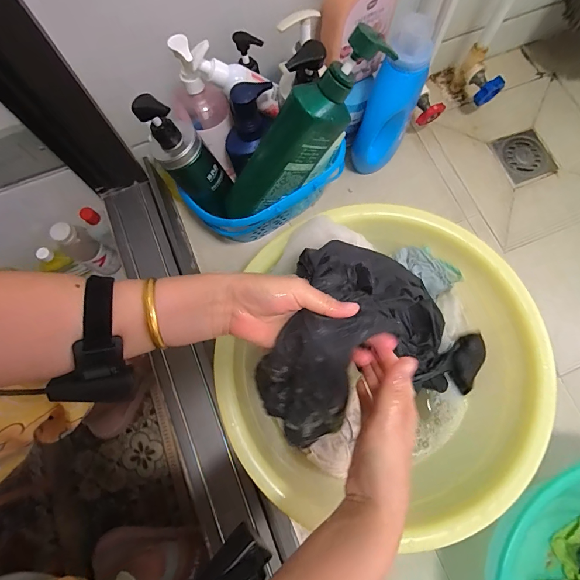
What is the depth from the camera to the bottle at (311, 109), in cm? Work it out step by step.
Edges: (369, 25), (236, 219)
Physical span across the view ≈ 29.6 cm
Span in pixels = √((369 − 236)² + (219 − 25)²) = 235 px
Focal length ≈ 350 px
Distance from the camera = focal length × physical span / span in pixels = 350 × 29.6 / 235 = 44.1 cm
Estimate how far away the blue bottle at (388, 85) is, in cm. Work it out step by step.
Edges: (425, 14), (361, 174)
Physical span across the view ≈ 27.3 cm
Span in pixels = √((425 − 361)² + (174 − 14)²) = 172 px
Distance from the camera = focal length × physical span / span in pixels = 350 × 27.3 / 172 = 55.6 cm
